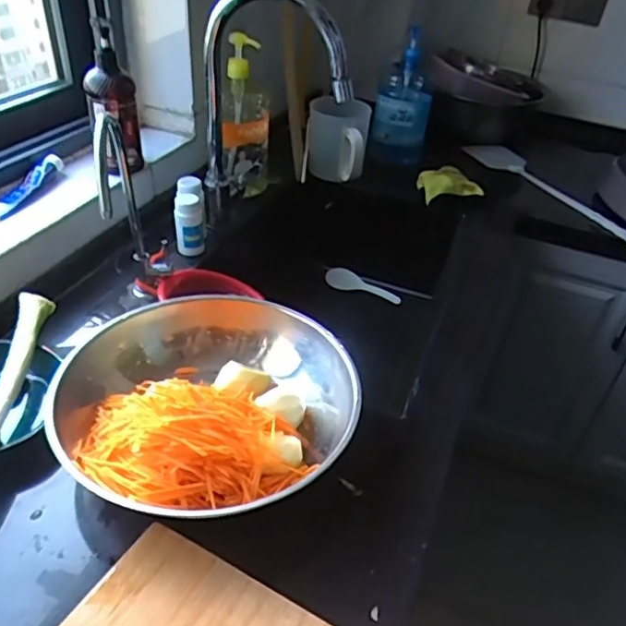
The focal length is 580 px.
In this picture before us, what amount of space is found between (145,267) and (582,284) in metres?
0.871

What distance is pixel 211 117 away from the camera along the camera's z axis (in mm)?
920

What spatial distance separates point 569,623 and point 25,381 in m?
1.784

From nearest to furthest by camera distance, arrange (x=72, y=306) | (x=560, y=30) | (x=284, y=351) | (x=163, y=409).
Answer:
1. (x=163, y=409)
2. (x=284, y=351)
3. (x=72, y=306)
4. (x=560, y=30)

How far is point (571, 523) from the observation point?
5.167ft

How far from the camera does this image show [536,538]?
64.53 inches

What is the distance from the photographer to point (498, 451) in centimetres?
151.6

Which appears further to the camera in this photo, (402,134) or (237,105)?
(402,134)

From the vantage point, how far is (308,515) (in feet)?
1.874

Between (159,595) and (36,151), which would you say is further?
(36,151)

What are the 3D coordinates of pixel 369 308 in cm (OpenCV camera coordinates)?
(12.1, -0.8, 122.5)

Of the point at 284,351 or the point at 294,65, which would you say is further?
the point at 294,65

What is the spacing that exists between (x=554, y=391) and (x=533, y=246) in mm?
359

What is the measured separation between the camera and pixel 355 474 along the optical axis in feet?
1.994

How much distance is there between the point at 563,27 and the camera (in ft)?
5.167

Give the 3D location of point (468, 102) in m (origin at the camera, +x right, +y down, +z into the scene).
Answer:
(0.366, -0.492, 1.367)

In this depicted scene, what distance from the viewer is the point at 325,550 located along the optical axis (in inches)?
21.47

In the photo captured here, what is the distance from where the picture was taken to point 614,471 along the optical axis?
4.684ft

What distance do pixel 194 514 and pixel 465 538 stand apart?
4.749 feet

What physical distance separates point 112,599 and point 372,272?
0.898 metres

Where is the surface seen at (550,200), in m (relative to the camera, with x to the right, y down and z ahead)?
(0.532, -0.250, 1.284)

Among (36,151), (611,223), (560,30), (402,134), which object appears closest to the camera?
(36,151)

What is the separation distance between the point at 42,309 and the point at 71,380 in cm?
14.6
